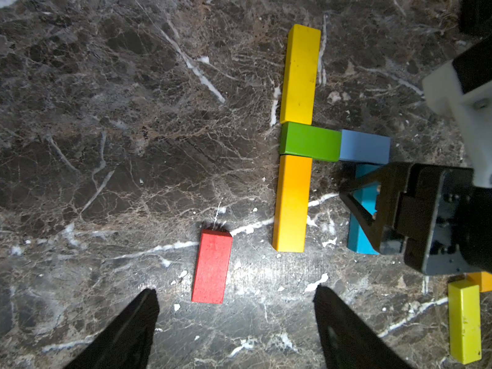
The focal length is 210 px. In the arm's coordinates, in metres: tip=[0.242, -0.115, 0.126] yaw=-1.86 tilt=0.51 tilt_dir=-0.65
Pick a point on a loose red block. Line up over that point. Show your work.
Loose red block: at (212, 266)
Where the gripper would land: (212, 237)
Error right in the picture ≈ 0.000 m
Error up in the picture ≈ -0.026 m
Picture right, in the arm's axes = (cos(yaw), sin(yaw)) = (cos(-1.86), sin(-1.86)) = (-0.285, -0.958)
Picture up, in the arm's axes = (-sin(yaw), cos(yaw)) = (0.958, -0.285)
Move = error right × picture right + error up × picture up = 0.000 × (-0.285, -0.958) + (-0.026) × (0.958, -0.285) = (-0.025, 0.007) m
Target = tip + move = (0.242, -0.115) + (-0.025, 0.007) = (0.217, -0.108) m
Length of the move = √((-0.025)² + 0.007²) = 0.026 m
Lined up already (within 0.02 m)? 0.026 ≥ 0.02, so no
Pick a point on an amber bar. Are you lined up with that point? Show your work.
Amber bar: at (290, 203)
Where the gripper would land: (212, 237)
Error right in the picture ≈ 0.078 m
Error up in the picture ≈ 0.028 m
Picture right, in the arm's axes = (cos(yaw), sin(yaw)) = (cos(-1.86), sin(-1.86)) = (-0.285, -0.958)
Picture up, in the arm's axes = (-sin(yaw), cos(yaw)) = (0.958, -0.285)
Move = error right × picture right + error up × picture up = 0.078 × (-0.285, -0.958) + 0.028 × (0.958, -0.285) = (0.005, -0.083) m
Target = tip + move = (0.242, -0.115) + (0.005, -0.083) = (0.247, -0.198) m
Length of the move = √(0.005² + (-0.083)²) = 0.083 m
Lined up (within 0.02 m)? 0.083 ≥ 0.02, so no
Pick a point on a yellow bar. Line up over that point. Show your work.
Yellow bar: at (299, 73)
Where the gripper would land: (212, 237)
Error right in the picture ≈ 0.088 m
Error up in the picture ≈ 0.149 m
Picture right, in the arm's axes = (cos(yaw), sin(yaw)) = (cos(-1.86), sin(-1.86)) = (-0.285, -0.958)
Picture up, in the arm's axes = (-sin(yaw), cos(yaw)) = (0.958, -0.285)
Move = error right × picture right + error up × picture up = 0.088 × (-0.285, -0.958) + 0.149 × (0.958, -0.285) = (0.118, -0.127) m
Target = tip + move = (0.242, -0.115) + (0.118, -0.127) = (0.360, -0.242) m
Length of the move = √(0.118² + (-0.127)²) = 0.173 m
Lined up already (within 0.02 m)? 0.173 ≥ 0.02, so no
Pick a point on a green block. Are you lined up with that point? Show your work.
Green block: at (309, 142)
Where the gripper would land: (212, 237)
Error right in the picture ≈ 0.099 m
Error up in the picture ≈ 0.085 m
Picture right, in the arm's axes = (cos(yaw), sin(yaw)) = (cos(-1.86), sin(-1.86)) = (-0.285, -0.958)
Picture up, in the arm's axes = (-sin(yaw), cos(yaw)) = (0.958, -0.285)
Move = error right × picture right + error up × picture up = 0.099 × (-0.285, -0.958) + 0.085 × (0.958, -0.285) = (0.053, -0.119) m
Target = tip + move = (0.242, -0.115) + (0.053, -0.119) = (0.295, -0.234) m
Length of the move = √(0.053² + (-0.119)²) = 0.130 m
Lined up (within 0.02 m)? 0.130 ≥ 0.02, so no
